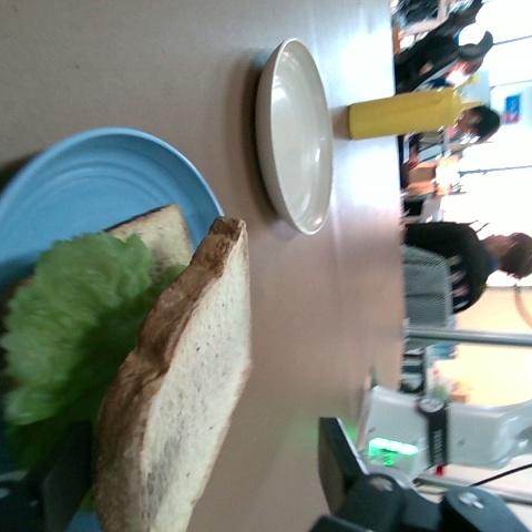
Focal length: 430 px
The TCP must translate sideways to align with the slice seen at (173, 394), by 0.009 m left.
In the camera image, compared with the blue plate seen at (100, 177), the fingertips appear lower.
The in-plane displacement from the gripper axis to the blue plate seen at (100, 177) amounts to 0.060 m left and 0.105 m up.
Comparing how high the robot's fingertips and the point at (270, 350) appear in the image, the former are lower.
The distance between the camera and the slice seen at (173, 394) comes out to 0.133 m.
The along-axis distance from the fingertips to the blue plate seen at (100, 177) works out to 0.068 m.
